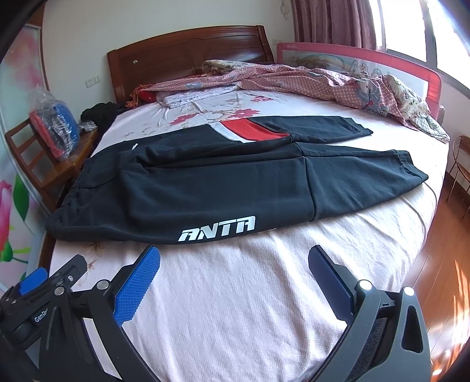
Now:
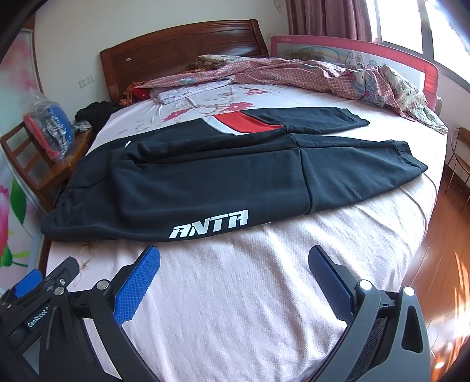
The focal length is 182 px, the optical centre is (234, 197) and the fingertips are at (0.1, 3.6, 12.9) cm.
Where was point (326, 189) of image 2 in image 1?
[329, 197]
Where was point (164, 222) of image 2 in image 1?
[173, 225]
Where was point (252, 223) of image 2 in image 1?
[258, 229]
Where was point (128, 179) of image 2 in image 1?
[137, 181]
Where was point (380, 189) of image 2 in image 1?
[381, 198]
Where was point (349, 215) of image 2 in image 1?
[351, 223]
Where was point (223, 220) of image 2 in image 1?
[231, 225]
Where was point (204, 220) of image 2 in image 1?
[213, 225]
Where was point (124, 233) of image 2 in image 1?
[132, 235]
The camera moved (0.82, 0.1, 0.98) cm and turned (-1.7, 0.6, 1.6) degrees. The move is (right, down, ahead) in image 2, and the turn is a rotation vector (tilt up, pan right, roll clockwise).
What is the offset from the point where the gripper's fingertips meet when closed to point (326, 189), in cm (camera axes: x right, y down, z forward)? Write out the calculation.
Match in image 1: (329, 197)
Lens distortion: too large to triangulate
Estimated depth: about 24.2 cm
Right of the camera: about 13.5 cm
Down from the camera: about -1.2 cm
From the fingertips = (right, down, depth) - fingertips = (13.5, -1.2, 24.2) - (0.1, 3.6, 12.9) = (13.4, -4.8, 11.3) cm
Between the fingers? no
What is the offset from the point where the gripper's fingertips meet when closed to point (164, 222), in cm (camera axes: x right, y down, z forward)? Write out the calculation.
Match in image 1: (173, 225)
Lens distortion: small
Corrected for the turn = (173, 225) rotated by (1.7, -0.6, -1.6) degrees = (172, 221)
Shift in x = 172 - 164 = 8 px, too small to triangulate
Estimated depth: about 23.3 cm
Right of the camera: about -9.6 cm
Down from the camera: about 3.4 cm
From the fingertips = (right, down, depth) - fingertips = (-9.6, 3.4, 23.3) - (0.1, 3.6, 12.9) = (-9.7, -0.2, 10.4) cm
Between the fingers? no
